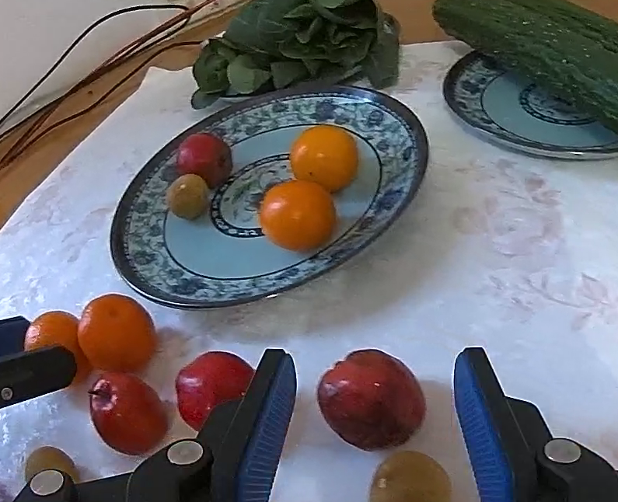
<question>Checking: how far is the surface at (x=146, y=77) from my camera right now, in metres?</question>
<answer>0.482 m</answer>
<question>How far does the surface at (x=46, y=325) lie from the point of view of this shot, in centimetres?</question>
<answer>19.4 cm</answer>
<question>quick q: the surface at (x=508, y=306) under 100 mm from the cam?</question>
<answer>No</answer>
